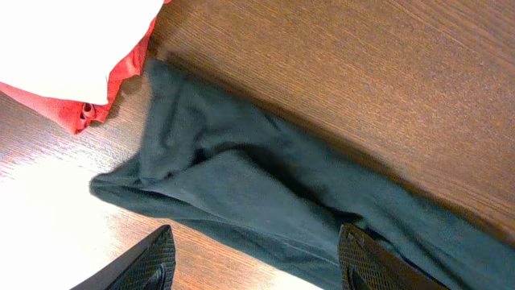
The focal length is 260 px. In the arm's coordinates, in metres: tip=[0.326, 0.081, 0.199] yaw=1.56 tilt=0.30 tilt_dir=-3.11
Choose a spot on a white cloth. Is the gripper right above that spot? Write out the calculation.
White cloth: pixel (64, 40)
Going straight down, the gripper lands at: (259, 147)
Offset right in the image ≈ -0.178 m
Offset up in the image ≈ 0.104 m
Image right, in the arm's axes = (cos(yaw), sin(yaw)) = (cos(1.56), sin(1.56)) = (0.011, 1.000)
Image up, in the arm's axes = (-sin(yaw), cos(yaw)) = (-1.000, 0.011)
Move = offset right × image right + offset up × image up = -0.178 × (0.011, 1.000) + 0.104 × (-1.000, 0.011) = (-0.106, -0.177) m
New position = tip + move = (0.326, 0.081) + (-0.106, -0.177) = (0.220, -0.096) m
Distance to move = √((-0.106)² + (-0.177)²) = 0.206 m
Lined up (within 0.02 m)? 0.206 ≥ 0.02, so no
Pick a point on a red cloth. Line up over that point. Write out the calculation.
Red cloth: pixel (113, 89)
Going straight down, the gripper lands at: (259, 147)
Offset right in the image ≈ -0.163 m
Offset up in the image ≈ 0.063 m
Image right, in the arm's axes = (cos(yaw), sin(yaw)) = (cos(1.56), sin(1.56)) = (0.011, 1.000)
Image up, in the arm's axes = (-sin(yaw), cos(yaw)) = (-1.000, 0.011)
Move = offset right × image right + offset up × image up = -0.163 × (0.011, 1.000) + 0.063 × (-1.000, 0.011) = (-0.065, -0.162) m
New position = tip + move = (0.326, 0.081) + (-0.065, -0.162) = (0.261, -0.081) m
Distance to move = √((-0.065)² + (-0.162)²) = 0.175 m
Lined up to begin with (within 0.02 m)? 0.175 ≥ 0.02, so no
